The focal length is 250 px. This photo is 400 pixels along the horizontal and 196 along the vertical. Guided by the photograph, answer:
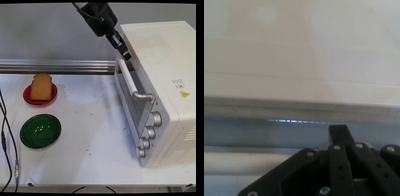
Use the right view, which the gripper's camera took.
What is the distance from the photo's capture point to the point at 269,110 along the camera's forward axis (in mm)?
183

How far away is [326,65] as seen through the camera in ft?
0.616

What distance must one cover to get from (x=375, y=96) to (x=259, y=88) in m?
0.086

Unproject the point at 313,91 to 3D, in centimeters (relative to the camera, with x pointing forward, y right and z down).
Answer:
(17.8, 0.8, -0.5)

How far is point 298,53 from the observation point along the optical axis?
0.618 feet

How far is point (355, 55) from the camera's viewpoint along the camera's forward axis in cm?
19.6

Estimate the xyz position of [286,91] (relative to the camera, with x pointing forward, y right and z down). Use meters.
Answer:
(0.174, -0.011, -0.004)

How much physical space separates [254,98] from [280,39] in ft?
0.173

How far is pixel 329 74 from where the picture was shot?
0.607ft

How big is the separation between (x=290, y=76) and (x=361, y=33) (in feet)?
0.243

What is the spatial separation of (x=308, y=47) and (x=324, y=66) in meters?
0.020

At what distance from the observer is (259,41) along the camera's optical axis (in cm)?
18.7

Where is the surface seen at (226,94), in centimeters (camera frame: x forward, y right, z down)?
(16.6, -5.1, -0.2)

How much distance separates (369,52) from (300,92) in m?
0.068

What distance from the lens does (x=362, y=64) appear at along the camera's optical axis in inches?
7.63

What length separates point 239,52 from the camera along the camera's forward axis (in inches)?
7.10

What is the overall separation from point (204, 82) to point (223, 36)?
0.131ft

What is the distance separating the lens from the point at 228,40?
0.183 meters
